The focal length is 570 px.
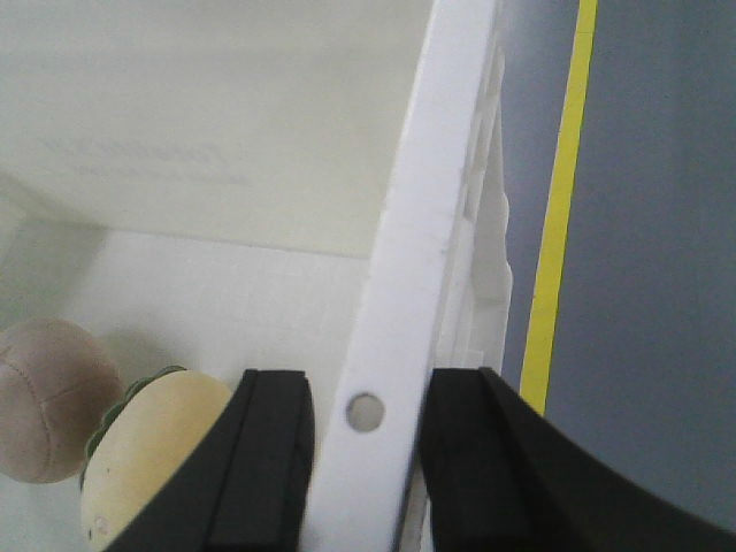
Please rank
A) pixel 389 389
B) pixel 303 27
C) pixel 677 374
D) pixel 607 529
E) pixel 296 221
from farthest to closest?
pixel 677 374 > pixel 296 221 > pixel 303 27 > pixel 389 389 > pixel 607 529

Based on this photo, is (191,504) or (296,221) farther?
(296,221)

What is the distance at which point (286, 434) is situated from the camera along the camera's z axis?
0.286 ft

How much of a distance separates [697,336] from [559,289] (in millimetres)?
287

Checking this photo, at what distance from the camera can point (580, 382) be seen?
118.4 centimetres

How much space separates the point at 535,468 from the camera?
75mm

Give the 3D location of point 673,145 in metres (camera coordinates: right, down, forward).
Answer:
(0.695, -0.254, 1.303)

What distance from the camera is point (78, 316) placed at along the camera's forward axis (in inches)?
15.98

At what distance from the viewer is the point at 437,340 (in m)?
0.101

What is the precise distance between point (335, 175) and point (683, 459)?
1054 millimetres

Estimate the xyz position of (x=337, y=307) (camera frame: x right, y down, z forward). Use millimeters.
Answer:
(-19, 32, 357)

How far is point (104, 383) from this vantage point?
31.9cm

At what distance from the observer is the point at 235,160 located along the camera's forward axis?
0.996 feet

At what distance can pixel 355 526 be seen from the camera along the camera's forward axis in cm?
8.1

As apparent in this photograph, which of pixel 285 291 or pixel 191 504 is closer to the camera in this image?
pixel 191 504

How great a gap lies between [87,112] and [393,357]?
0.861ft

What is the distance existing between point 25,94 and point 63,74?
4.1 cm

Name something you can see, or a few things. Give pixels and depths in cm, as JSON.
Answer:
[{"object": "egg", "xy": [161, 442], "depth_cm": 26.1}]
